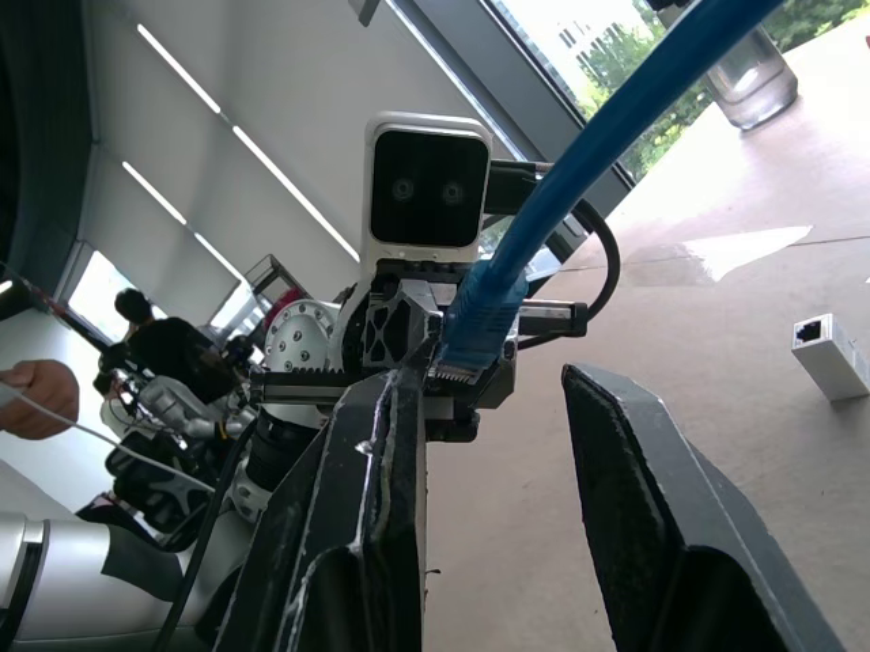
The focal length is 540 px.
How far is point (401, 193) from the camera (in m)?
0.191
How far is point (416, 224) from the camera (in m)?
0.196
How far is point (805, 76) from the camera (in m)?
0.568
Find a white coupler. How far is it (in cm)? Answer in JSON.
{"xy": [829, 357], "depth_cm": 23.2}
